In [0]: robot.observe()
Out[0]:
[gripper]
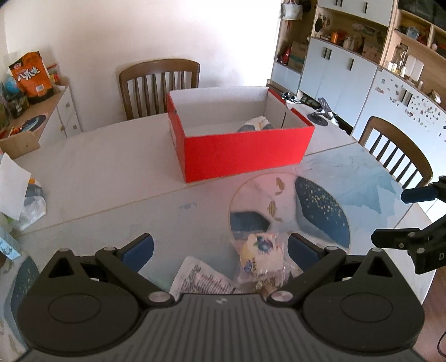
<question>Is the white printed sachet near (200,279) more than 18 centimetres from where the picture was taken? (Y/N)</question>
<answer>Y</answer>
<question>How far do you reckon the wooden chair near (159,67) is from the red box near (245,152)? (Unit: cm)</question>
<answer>90 centimetres</answer>
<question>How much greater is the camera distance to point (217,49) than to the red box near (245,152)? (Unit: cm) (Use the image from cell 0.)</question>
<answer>63 centimetres</answer>
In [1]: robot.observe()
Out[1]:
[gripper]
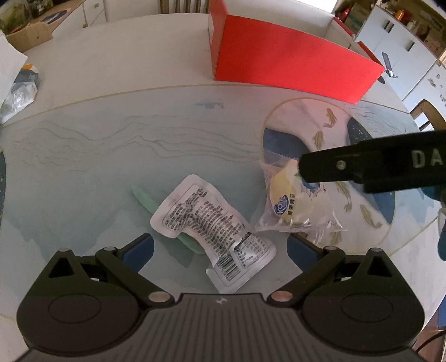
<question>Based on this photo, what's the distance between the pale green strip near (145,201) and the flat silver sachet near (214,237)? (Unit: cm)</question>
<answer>8 centimetres</answer>
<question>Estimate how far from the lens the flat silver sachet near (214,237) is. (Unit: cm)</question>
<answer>18 centimetres</answer>
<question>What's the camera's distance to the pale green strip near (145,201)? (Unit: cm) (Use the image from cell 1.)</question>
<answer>20 centimetres</answer>
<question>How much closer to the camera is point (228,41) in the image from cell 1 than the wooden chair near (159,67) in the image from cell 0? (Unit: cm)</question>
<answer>75 centimetres</answer>
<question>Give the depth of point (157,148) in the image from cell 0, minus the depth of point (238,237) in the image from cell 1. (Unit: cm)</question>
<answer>31 centimetres</answer>
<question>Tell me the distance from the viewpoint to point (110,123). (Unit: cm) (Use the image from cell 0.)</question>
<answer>112 centimetres</answer>
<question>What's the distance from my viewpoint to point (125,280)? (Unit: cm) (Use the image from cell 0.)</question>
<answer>7 centimetres</answer>
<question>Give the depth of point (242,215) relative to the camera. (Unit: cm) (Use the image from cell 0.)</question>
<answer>38 centimetres</answer>
